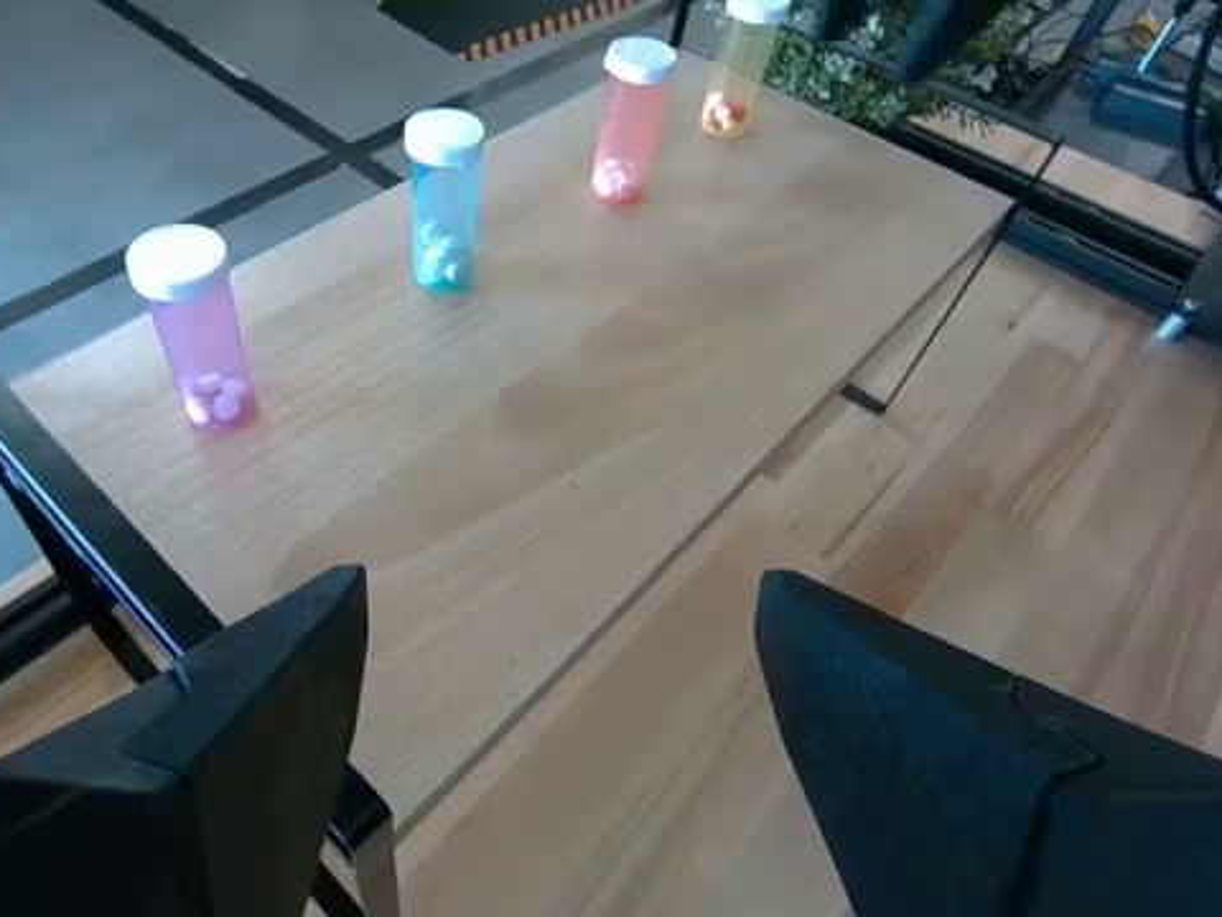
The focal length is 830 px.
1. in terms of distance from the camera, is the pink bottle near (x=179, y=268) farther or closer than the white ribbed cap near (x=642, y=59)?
closer
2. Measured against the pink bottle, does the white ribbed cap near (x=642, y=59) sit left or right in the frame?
right
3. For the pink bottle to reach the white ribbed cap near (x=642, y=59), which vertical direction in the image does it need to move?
up
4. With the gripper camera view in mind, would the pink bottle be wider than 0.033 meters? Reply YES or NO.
NO
